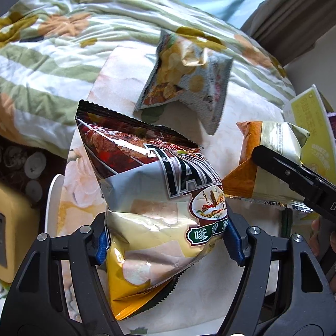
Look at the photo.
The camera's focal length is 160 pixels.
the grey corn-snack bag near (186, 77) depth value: 14.2 cm
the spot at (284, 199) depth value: 11.5 cm
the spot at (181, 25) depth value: 51.2 cm
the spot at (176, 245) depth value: 7.0 cm
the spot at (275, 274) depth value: 20.9 cm
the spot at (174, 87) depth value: 15.1 cm
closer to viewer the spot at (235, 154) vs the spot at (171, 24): the spot at (235, 154)
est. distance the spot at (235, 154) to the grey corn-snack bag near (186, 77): 13.7 cm
